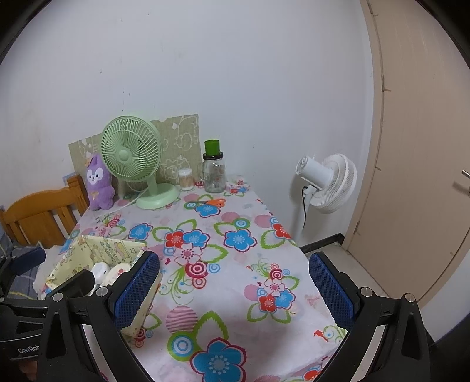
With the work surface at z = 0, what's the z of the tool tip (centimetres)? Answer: The tool tip's height over the work surface is 20.6 cm.
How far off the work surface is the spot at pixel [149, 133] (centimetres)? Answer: The spot at pixel [149, 133] is 25.4 cm above the work surface.
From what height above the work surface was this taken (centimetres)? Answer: The lens's height over the work surface is 30.3 cm.
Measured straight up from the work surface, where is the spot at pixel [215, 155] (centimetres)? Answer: Measured up from the work surface, the spot at pixel [215, 155] is at 13.9 cm.
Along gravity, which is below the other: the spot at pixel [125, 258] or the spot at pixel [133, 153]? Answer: The one that's lower is the spot at pixel [125, 258].
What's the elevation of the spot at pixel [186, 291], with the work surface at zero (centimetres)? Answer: Relative to the work surface, the height of the spot at pixel [186, 291] is 0.0 cm.
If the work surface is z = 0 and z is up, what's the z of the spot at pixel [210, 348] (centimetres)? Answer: Measured up from the work surface, the spot at pixel [210, 348] is at 0.0 cm.
